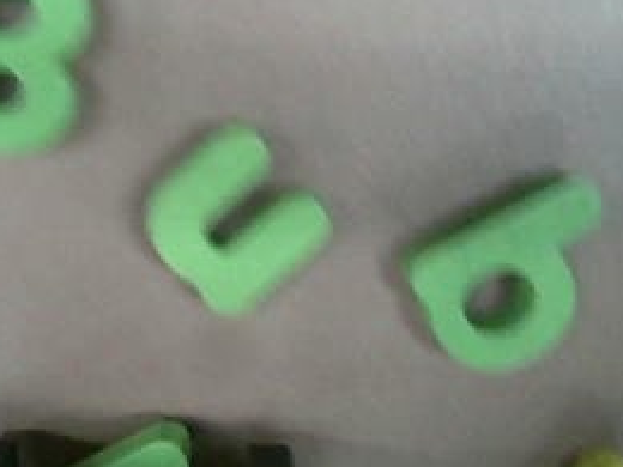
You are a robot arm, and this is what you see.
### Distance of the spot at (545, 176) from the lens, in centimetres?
Around 15.8 centimetres

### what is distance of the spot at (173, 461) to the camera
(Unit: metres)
Around 0.152 metres

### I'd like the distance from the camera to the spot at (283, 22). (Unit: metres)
Around 0.146 metres

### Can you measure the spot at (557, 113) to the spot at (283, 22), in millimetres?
Around 47 millimetres

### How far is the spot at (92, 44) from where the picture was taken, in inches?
Around 5.6 inches

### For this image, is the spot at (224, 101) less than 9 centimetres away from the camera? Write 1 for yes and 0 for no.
0

